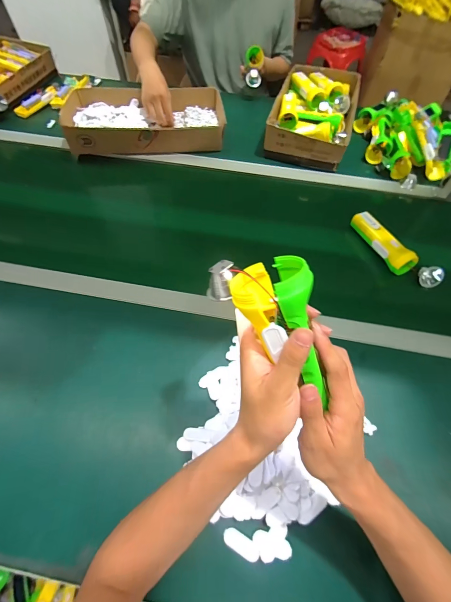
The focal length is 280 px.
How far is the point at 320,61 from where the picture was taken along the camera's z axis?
200.7cm

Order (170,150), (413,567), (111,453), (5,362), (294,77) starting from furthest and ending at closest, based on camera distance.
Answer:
(294,77)
(170,150)
(5,362)
(111,453)
(413,567)

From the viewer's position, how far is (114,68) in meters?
2.046

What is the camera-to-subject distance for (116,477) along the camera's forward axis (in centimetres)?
41.4

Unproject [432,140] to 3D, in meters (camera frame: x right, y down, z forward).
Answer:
(0.533, -0.413, 0.730)

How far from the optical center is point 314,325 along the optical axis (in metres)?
0.254

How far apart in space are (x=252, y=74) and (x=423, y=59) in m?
1.535

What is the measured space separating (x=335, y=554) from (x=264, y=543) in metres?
0.106

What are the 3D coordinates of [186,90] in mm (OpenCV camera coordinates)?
(-119, -638, 862)

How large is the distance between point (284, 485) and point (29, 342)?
49.0 cm

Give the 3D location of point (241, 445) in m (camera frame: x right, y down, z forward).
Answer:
(0.015, 0.131, 0.258)

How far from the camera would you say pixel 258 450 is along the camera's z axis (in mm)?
250

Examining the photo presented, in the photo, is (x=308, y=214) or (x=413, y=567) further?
(x=308, y=214)

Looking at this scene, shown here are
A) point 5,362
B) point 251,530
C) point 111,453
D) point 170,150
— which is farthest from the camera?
point 170,150

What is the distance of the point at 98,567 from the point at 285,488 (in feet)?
0.780

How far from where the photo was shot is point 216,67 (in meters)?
1.072

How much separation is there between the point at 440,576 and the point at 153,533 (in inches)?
11.03

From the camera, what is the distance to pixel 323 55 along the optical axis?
1.883m

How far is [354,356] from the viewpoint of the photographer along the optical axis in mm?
497

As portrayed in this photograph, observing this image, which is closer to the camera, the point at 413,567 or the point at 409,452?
the point at 413,567

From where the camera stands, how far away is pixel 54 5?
1845 mm

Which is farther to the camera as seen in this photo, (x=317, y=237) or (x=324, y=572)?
(x=317, y=237)

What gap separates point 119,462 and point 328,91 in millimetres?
1031
